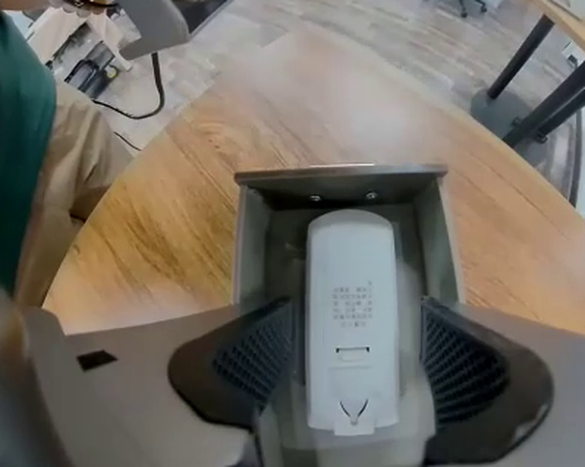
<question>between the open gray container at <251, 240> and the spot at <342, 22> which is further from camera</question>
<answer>spot at <342, 22></answer>
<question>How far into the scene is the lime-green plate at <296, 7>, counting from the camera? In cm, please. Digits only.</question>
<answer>Not found.</answer>
